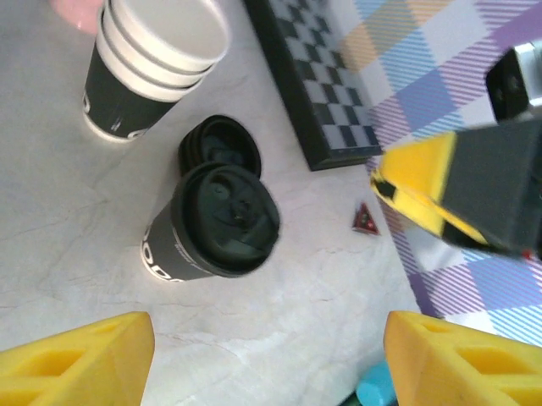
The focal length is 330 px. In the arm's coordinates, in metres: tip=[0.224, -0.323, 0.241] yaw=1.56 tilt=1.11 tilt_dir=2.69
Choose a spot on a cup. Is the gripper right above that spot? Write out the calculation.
Cup: at (217, 227)
Going straight down, the gripper lands at: (69, 361)
Offset right in the image ≈ 0.043 m
Offset up in the image ≈ 0.078 m
Image right, in the arm's axes = (cos(yaw), sin(yaw)) = (cos(1.56), sin(1.56)) = (0.011, 1.000)
Image up, in the arm's axes = (-sin(yaw), cos(yaw)) = (-1.000, 0.011)
Move = offset right · image right + offset up · image up = 0.043 · (0.011, 1.000) + 0.078 · (-1.000, 0.011) = (-0.078, 0.044) m
Target = tip + move = (0.224, -0.323) + (-0.078, 0.044) = (0.146, -0.279) m
Length of the move = √((-0.078)² + 0.044²) = 0.090 m
Lined up (within 0.02 m)? 0.090 ≥ 0.02, so no
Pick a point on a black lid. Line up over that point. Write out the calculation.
Black lid: at (232, 211)
Going straight down, the gripper lands at: (69, 361)
Offset right in the image ≈ 0.054 m
Offset up in the image ≈ 0.094 m
Image right, in the arm's axes = (cos(yaw), sin(yaw)) = (cos(1.56), sin(1.56)) = (0.011, 1.000)
Image up, in the arm's axes = (-sin(yaw), cos(yaw)) = (-1.000, 0.011)
Move = offset right · image right + offset up · image up = 0.054 · (0.011, 1.000) + 0.094 · (-1.000, 0.011) = (-0.093, 0.055) m
Target = tip + move = (0.224, -0.323) + (-0.093, 0.055) = (0.131, -0.268) m
Length of the move = √((-0.093)² + 0.055²) = 0.108 m
Lined up to begin with (within 0.02 m)? 0.108 ≥ 0.02, so no
